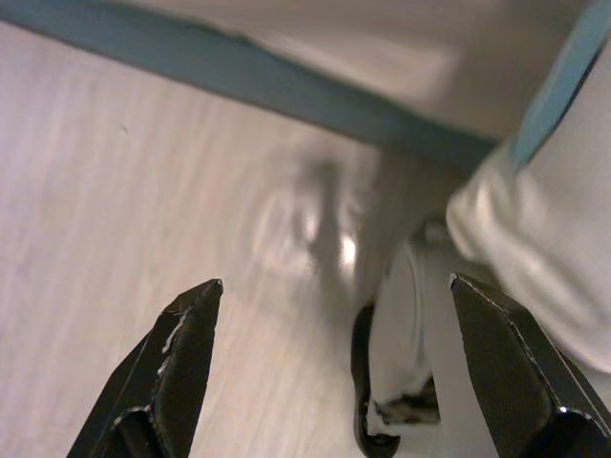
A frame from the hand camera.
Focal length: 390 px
What's the distance to the spot at pixel (153, 267) from the camera position? Answer in mm.
Answer: 531 mm.
Please report the distance between the lens and the spot at pixel (83, 326). Answer in mm.
Answer: 528 mm.
how far away is the spot at pixel (563, 302) from the camera in this shot
Answer in mm.
Answer: 118 mm.
need distance the spot at pixel (181, 394) to the spot at pixel (563, 302)
Answer in mm.
Answer: 112 mm.
quick q: the spot at pixel (181, 394) under 40 mm from the cam?
Answer: No.
From the camera, how far is the spot at pixel (304, 384)? Answer in mm.
Answer: 535 mm.
Estimate depth: the spot at pixel (325, 343). Answer in mm.
Answer: 535 mm.
